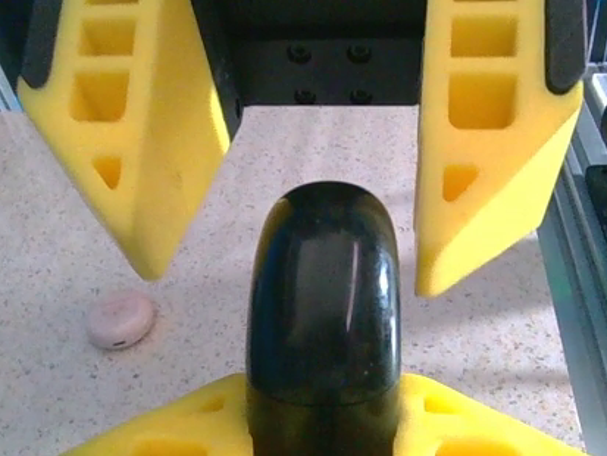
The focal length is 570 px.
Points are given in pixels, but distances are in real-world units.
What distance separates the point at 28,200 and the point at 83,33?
1.789 ft

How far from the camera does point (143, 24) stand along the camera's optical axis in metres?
0.101

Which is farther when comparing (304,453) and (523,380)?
(523,380)

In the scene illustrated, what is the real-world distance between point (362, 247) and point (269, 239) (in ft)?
0.039

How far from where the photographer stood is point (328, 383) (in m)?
0.065

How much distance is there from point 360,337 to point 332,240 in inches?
0.47

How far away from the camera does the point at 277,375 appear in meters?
0.066

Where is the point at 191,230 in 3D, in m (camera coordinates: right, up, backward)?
(-0.101, -0.002, -0.520)

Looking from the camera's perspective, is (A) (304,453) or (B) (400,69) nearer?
(A) (304,453)

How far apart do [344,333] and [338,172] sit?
1.633ft

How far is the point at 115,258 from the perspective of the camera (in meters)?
0.505

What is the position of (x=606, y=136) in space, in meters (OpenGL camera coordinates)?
(0.204, 0.062, -0.375)

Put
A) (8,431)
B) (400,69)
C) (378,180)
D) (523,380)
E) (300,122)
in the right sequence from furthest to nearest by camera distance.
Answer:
(300,122), (378,180), (8,431), (523,380), (400,69)

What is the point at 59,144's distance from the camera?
0.097 m

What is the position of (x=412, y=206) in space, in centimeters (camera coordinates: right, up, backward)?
(9.6, 1.9, -50.4)

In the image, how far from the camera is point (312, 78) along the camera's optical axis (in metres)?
0.155

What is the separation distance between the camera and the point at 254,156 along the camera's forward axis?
0.598 metres

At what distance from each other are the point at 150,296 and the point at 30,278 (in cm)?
12.0

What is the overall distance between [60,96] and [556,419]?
0.335 metres

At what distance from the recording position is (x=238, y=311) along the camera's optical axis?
0.439m

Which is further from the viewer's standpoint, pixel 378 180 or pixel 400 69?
pixel 378 180

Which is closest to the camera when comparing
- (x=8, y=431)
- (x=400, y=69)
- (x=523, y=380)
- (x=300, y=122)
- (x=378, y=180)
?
(x=400, y=69)

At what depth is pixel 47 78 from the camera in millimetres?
101
